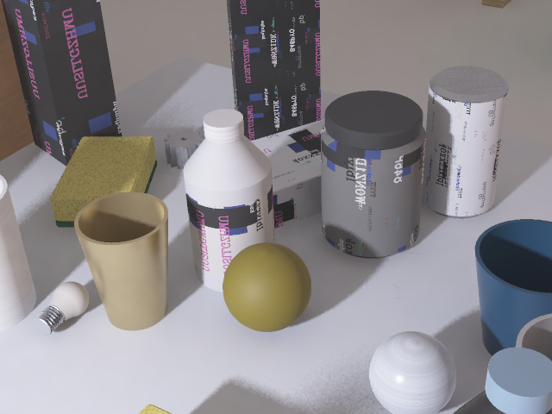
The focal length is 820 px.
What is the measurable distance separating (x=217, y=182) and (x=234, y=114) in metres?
0.053

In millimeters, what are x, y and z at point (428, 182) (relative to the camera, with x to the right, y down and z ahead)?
(136, -22, 733)

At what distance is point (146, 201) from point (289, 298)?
0.134 metres

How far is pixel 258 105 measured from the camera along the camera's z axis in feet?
2.771

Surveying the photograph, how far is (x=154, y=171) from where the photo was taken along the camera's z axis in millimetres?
822

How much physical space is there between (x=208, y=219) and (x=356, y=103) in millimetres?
155

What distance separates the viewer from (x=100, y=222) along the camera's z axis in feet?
2.050

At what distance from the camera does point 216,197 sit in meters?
0.611

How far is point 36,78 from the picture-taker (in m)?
0.803

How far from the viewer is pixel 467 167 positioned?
70.1cm

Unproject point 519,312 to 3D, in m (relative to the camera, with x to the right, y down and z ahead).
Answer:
(0.161, 0.070, 0.541)

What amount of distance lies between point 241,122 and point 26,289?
0.215m

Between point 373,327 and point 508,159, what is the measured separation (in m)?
0.287

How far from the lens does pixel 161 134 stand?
0.889m

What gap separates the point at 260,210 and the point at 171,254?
118mm

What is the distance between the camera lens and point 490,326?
57.3 cm

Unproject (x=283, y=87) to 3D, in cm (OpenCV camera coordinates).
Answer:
(0.8, -12.2, 83.8)

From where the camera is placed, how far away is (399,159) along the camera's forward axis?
0.635 m
